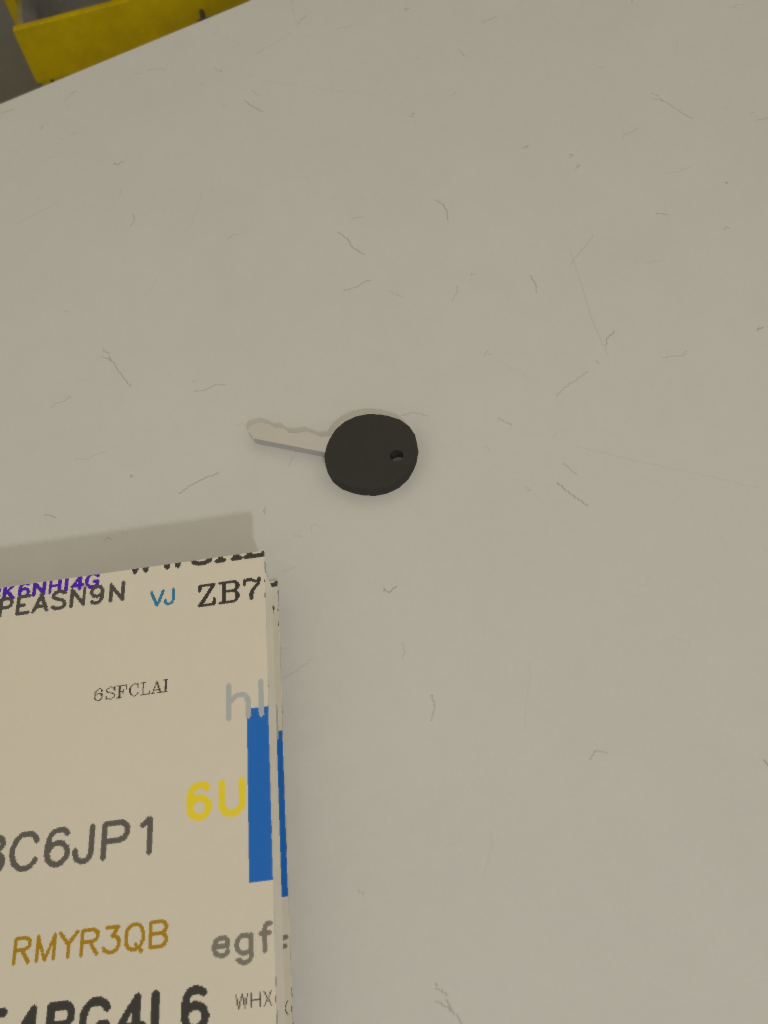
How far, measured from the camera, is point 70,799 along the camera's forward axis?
0.754 ft

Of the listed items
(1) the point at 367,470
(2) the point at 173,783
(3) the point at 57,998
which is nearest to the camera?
(3) the point at 57,998

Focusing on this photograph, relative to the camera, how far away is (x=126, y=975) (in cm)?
20.7

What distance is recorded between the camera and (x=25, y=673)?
24.9 centimetres

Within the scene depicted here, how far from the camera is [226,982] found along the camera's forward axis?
204 millimetres

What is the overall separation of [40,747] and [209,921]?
0.06m

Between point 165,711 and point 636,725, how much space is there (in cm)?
11.4

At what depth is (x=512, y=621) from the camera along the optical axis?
0.853ft

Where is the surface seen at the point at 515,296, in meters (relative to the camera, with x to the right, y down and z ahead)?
(0.043, -0.070, 0.323)

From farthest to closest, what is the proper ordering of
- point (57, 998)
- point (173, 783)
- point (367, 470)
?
point (367, 470) → point (173, 783) → point (57, 998)

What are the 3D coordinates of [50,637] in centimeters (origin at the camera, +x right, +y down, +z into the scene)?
(-8.5, 3.2, 25.4)

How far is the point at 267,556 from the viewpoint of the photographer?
0.28 metres

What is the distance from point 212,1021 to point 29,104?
366 mm

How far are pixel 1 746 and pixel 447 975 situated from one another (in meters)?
0.12

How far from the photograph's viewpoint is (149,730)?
0.777ft

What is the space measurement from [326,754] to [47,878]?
6.9 centimetres

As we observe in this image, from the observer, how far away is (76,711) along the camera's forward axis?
0.794 feet

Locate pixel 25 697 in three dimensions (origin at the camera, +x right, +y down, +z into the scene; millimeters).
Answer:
(-89, 46, 246)

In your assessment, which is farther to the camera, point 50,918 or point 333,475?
point 333,475

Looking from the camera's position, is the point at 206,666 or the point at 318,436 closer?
the point at 206,666

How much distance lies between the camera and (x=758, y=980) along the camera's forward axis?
208mm

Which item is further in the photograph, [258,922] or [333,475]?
[333,475]

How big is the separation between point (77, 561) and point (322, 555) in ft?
0.24
